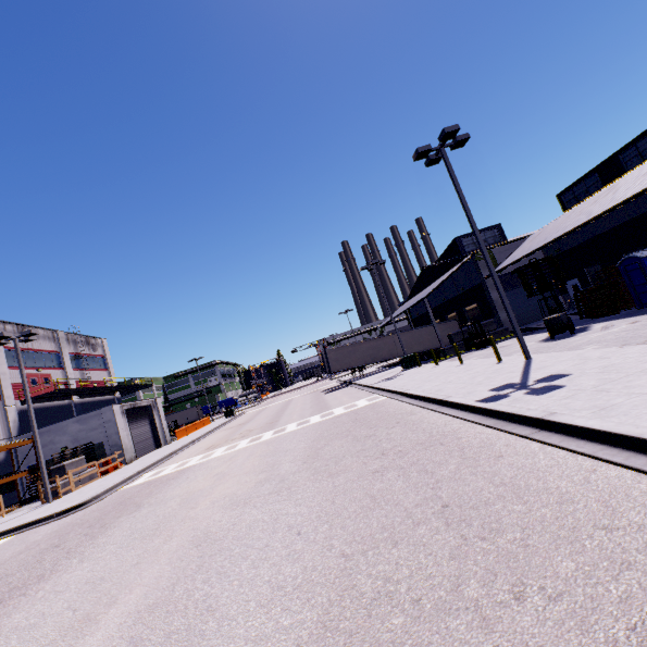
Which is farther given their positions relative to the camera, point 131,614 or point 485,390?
point 485,390

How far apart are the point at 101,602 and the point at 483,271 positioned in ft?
109

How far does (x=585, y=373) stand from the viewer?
902cm

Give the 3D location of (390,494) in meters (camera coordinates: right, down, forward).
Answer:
(1.20, 3.06, 6.23)

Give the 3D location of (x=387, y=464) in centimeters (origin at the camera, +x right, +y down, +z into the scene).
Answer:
(144, 319, 786)

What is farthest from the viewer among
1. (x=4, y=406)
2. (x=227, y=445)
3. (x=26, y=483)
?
(x=4, y=406)

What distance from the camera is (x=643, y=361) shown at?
8.39 meters

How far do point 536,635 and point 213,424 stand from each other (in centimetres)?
4583

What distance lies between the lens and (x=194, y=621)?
4.35 meters

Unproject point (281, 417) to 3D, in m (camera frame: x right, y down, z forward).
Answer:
(-3.36, 7.44, 27.45)

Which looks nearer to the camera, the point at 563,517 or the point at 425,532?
the point at 563,517

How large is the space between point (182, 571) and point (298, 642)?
3.40 meters

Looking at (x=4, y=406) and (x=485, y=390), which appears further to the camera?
(x=4, y=406)

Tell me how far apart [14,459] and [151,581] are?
30394 millimetres

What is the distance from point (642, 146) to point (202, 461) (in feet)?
115

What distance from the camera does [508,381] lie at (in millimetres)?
11218

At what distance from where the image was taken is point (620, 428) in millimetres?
5165

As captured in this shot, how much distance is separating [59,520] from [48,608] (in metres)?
10.9

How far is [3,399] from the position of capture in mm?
27319

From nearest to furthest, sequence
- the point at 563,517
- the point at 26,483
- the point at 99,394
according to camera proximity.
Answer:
the point at 563,517, the point at 26,483, the point at 99,394

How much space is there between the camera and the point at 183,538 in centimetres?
742

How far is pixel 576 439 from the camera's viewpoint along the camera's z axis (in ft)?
19.0

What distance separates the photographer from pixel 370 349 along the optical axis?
38.8 m
